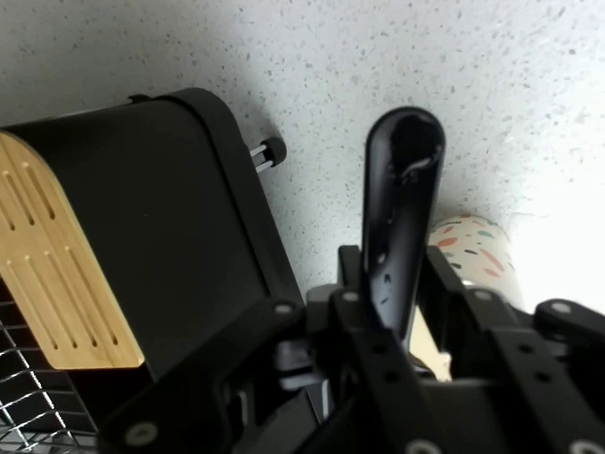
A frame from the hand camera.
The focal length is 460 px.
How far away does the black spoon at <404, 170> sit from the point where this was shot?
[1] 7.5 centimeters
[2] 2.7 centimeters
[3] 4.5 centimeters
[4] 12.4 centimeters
4

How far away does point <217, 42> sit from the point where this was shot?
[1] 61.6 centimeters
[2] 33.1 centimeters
2

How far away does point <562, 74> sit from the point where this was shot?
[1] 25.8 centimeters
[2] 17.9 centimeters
1

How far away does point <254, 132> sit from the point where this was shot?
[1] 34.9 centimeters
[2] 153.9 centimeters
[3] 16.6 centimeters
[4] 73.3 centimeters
1

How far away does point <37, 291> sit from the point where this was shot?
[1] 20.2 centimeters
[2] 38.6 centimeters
1

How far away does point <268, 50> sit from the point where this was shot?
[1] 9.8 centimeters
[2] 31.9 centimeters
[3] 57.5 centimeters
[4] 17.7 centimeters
2

